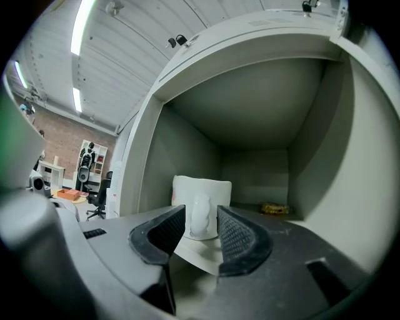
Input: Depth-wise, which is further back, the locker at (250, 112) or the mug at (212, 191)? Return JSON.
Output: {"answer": "locker"}
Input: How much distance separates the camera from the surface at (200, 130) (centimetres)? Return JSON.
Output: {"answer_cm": 27.9}
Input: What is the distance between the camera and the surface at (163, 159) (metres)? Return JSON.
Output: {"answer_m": 0.175}
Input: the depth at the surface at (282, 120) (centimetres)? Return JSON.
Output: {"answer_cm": 17.4}
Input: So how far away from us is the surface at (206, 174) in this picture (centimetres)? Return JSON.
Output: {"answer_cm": 31.8}
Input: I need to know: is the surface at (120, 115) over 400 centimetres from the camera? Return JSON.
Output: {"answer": false}
